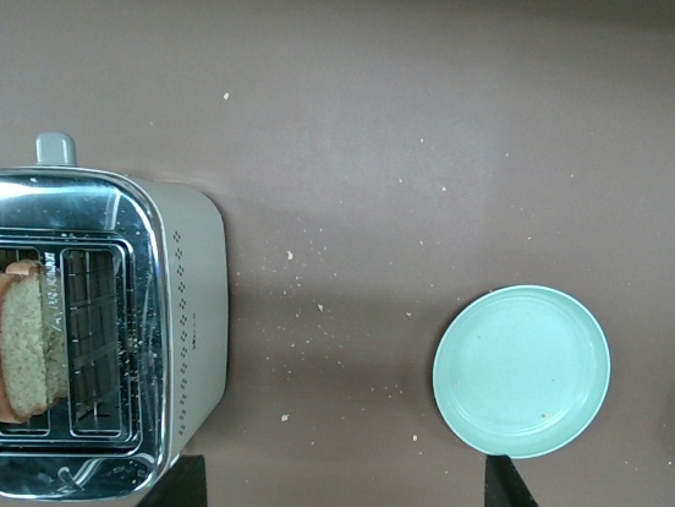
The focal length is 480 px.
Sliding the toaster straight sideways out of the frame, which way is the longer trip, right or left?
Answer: Right.
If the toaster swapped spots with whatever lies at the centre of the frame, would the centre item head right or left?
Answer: Left.
